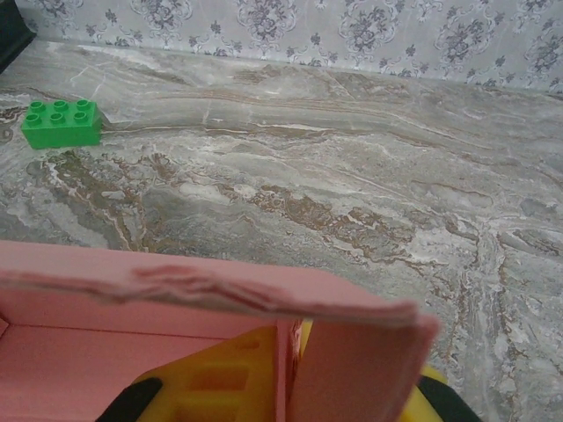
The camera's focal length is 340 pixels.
How far away is the green brick at [59, 123] from the hand's fingertips?
a. 10 inches
b. 21 inches
c. 46 inches
Answer:
a. 10 inches
